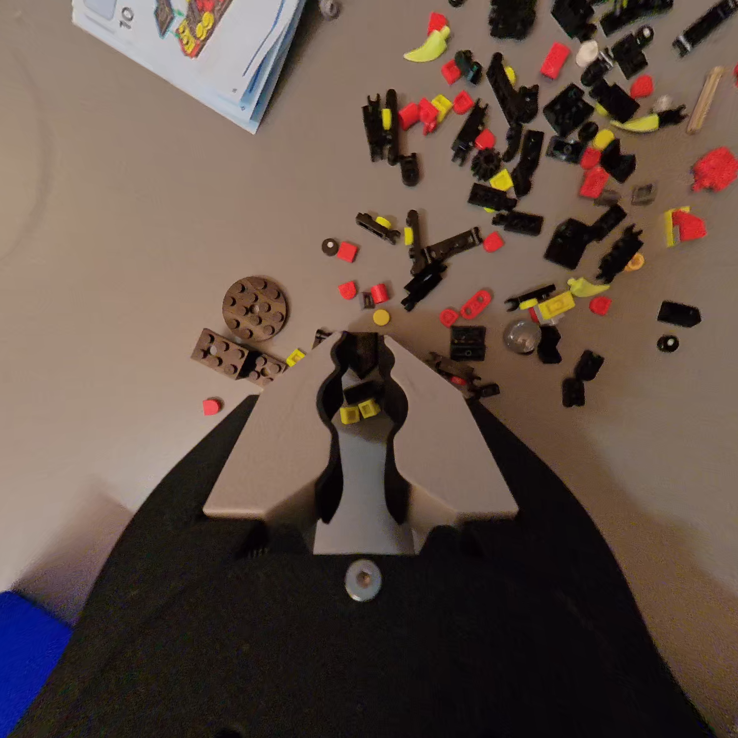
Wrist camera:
**Question:** From the camera's point of view, is the brown round plate at (255,307) more than 4 inches away? True or false?
**Answer:** true

**Question:** Estimate how far from the lens the open instruction booklet at (191,48) is. Use inches.
**Answer:** 5.6 inches

**Question:** How far is the spot at pixel (479,7) from where the picture was taken? Use inches.
**Answer:** 5.6 inches

**Question:** The spot at pixel (195,70) is how far from the camera? Use inches.
**Answer:** 5.7 inches

**Question:** Calculate the distance from the spot at pixel (494,45) to the open instruction booklet at (191,48). Use inches.
**Answer:** 5.5 inches

**Question:** What is the distance between the brown round plate at (255,307) and the spot at pixel (457,291), measured point to point? Use inches.
**Answer:** 4.0 inches

